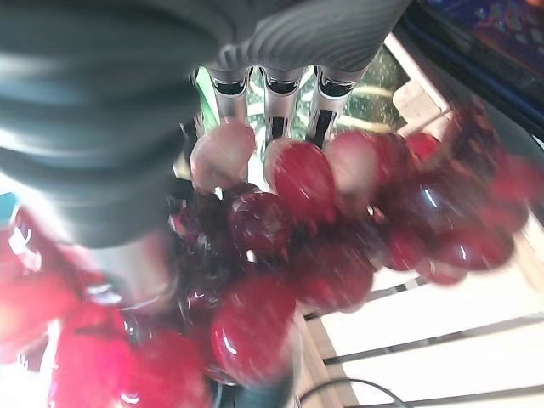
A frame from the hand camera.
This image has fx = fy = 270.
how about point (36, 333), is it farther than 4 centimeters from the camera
yes
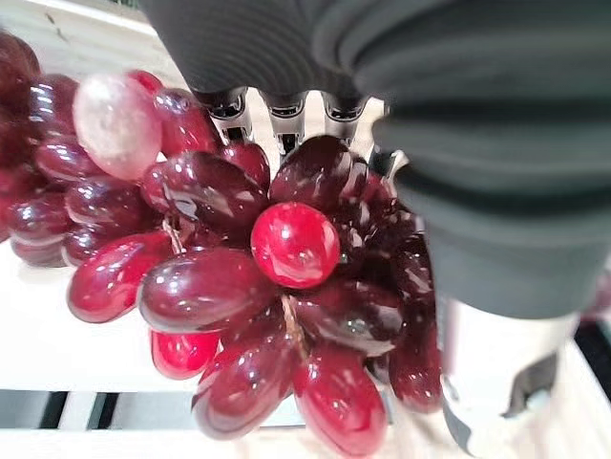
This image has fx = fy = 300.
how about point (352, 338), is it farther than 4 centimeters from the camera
yes
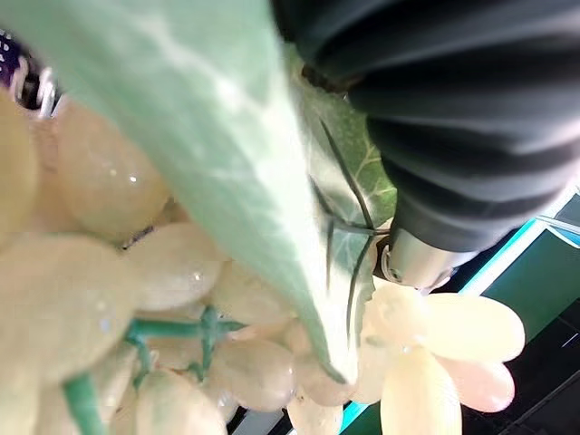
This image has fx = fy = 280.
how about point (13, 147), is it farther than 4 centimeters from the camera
yes
